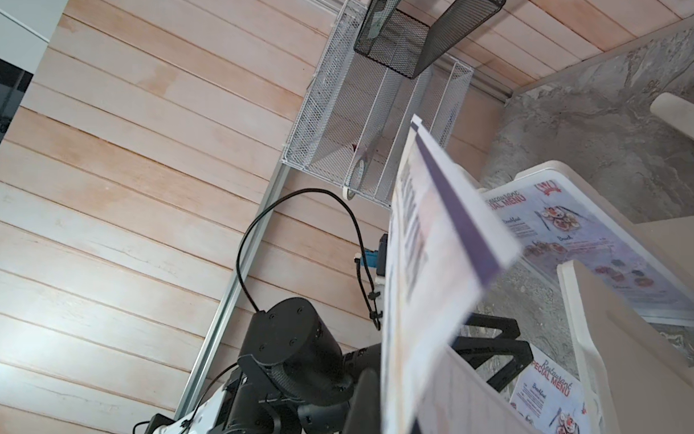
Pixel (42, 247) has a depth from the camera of 812 mm.
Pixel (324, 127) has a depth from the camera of 765 mm.
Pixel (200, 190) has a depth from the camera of 846 mm.
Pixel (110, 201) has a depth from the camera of 824 mm.
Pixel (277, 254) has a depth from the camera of 878 mm.
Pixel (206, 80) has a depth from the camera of 830 mm.
